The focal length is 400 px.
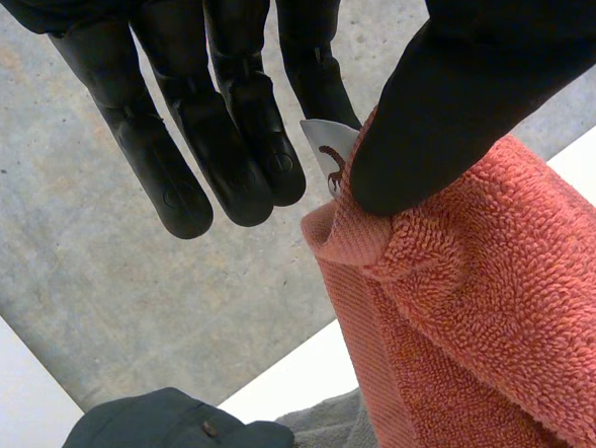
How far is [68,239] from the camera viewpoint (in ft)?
1.870

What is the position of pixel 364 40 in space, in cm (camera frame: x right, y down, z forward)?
(10.6, -29.3, 63.7)

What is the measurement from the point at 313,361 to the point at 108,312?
31.5 cm

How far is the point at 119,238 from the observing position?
58.4cm

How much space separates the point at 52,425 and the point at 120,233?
269mm

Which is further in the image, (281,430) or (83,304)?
(83,304)

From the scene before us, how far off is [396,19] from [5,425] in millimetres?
784

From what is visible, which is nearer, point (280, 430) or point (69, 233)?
point (280, 430)

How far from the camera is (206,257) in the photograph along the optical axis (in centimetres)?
61.2

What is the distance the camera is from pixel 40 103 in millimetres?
549

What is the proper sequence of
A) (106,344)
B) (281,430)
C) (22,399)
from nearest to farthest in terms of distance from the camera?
(281,430)
(22,399)
(106,344)

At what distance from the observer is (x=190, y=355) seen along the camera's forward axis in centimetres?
61.7

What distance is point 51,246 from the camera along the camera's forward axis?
56.6cm

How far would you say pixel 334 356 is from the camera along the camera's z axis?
1.821 feet

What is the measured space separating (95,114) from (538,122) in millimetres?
734

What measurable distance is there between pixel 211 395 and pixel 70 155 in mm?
423

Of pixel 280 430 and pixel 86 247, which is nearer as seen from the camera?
pixel 280 430

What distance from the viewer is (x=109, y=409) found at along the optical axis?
357mm

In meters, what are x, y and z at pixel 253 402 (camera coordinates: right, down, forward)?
(-0.065, 0.261, 0.572)

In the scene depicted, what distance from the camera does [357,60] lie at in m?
0.637

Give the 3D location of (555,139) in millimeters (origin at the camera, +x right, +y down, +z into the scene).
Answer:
(463, -152, 719)

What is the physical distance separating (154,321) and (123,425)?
283mm

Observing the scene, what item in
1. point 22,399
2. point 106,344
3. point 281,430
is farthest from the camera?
point 106,344
